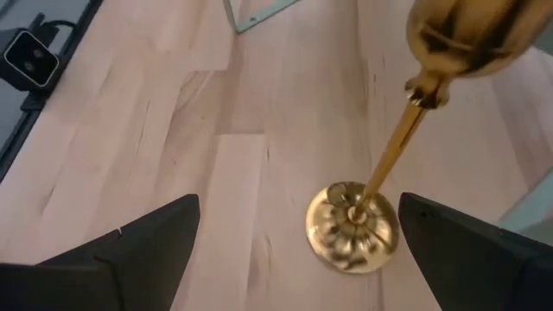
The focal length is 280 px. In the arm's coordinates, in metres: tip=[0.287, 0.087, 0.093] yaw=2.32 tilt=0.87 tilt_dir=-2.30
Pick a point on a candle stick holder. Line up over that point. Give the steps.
Candle stick holder: pixel (469, 34)
Where the gripper would land: (306, 256)
Gap right in the image: about 0.031 m
Gap up in the image: about 0.005 m
Image right, in the arm's axes = (cos(yaw), sin(yaw)) = (cos(2.32), sin(2.32)) = (-0.681, 0.732)
Image up, in the arm's axes = (-sin(yaw), cos(yaw)) = (-0.732, -0.681)
Move = gap right * image right + gap up * image up = 0.031 * (-0.681, 0.732) + 0.005 * (-0.732, -0.681) = (-0.025, 0.019) m
Target = tip + move = (0.287, 0.087) + (-0.025, 0.019) = (0.262, 0.106) m
Distance to move = sqrt((-0.025)^2 + 0.019^2) = 0.031 m
Lined up before moving (within 0.02 m)? 0.031 >= 0.02, so no
